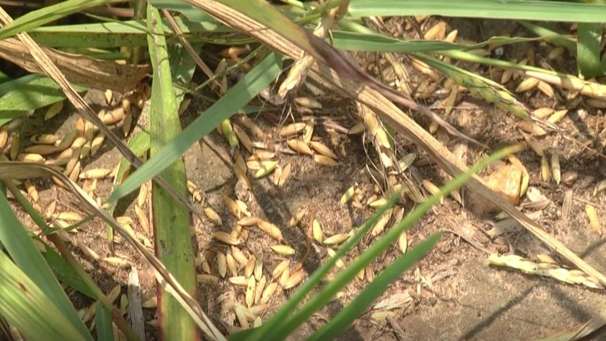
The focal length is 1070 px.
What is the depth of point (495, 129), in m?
0.36
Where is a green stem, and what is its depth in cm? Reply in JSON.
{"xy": [73, 261], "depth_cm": 33.2}
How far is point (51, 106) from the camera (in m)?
0.35
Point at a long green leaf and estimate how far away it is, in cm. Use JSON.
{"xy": [162, 201], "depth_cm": 31.2}
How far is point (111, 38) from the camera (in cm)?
34.0
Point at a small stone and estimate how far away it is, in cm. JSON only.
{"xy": [500, 185], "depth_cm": 35.4}
